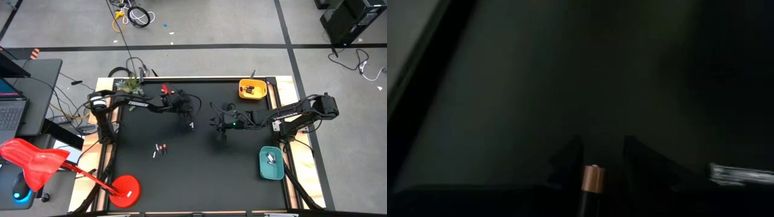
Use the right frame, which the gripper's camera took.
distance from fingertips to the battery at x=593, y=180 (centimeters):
3.5
